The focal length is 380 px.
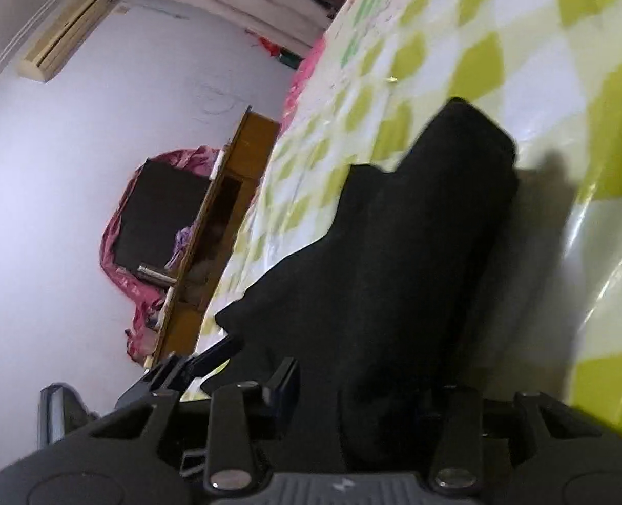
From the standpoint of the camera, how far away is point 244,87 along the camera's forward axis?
2.304 m

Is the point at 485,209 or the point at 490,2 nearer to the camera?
the point at 485,209

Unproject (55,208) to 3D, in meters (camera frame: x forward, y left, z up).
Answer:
(1.766, 1.422, 0.269)

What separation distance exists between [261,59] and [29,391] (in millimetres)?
2481

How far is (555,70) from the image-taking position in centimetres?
14.1

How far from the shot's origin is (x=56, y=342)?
1.641 meters

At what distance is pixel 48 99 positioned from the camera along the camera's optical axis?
183.7 cm

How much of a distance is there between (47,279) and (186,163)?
3.247 feet

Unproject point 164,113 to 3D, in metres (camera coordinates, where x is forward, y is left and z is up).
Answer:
(2.092, 0.891, 0.843)

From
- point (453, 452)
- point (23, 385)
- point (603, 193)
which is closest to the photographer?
point (453, 452)

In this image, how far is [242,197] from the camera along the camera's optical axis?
1651mm

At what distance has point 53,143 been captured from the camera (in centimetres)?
181.5

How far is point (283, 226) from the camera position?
0.522 meters

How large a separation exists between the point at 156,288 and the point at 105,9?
2100mm

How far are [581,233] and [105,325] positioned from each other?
2052mm

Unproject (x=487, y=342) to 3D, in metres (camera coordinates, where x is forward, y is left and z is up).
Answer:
(0.130, -0.066, -0.034)

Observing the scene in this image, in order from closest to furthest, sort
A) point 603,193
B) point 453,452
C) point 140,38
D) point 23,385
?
point 453,452, point 603,193, point 23,385, point 140,38

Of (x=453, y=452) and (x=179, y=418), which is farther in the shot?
(x=179, y=418)

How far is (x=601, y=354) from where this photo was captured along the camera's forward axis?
86 mm

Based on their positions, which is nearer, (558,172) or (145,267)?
(558,172)

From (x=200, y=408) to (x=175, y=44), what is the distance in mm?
2710

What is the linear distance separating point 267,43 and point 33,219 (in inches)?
72.31

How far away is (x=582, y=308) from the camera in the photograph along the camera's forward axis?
0.098 metres
